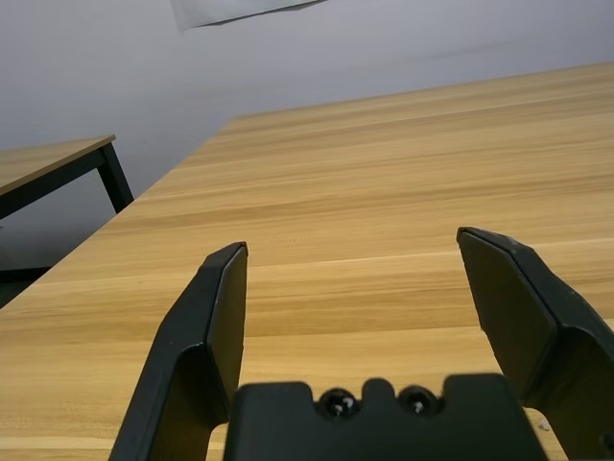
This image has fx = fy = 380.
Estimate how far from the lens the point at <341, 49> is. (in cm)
91.6 cm.
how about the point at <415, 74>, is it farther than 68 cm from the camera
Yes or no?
Yes.
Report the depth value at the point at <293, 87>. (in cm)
98.1 cm.
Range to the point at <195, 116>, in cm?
107.3 cm.
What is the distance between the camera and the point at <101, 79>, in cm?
106.6 cm.
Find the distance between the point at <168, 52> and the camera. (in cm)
99.8 cm.
